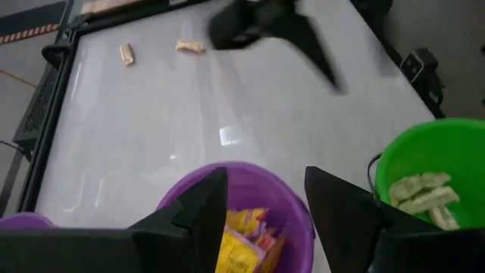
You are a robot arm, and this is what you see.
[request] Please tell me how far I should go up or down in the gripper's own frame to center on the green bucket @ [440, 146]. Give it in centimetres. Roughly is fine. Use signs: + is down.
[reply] 4
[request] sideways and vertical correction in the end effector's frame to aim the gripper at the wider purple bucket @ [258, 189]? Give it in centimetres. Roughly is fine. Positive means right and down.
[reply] (1, 10)
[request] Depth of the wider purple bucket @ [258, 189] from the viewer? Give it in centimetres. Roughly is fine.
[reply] 29
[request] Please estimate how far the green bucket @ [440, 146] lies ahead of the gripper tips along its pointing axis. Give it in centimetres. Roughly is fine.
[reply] 15
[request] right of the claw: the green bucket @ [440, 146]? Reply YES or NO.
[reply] YES
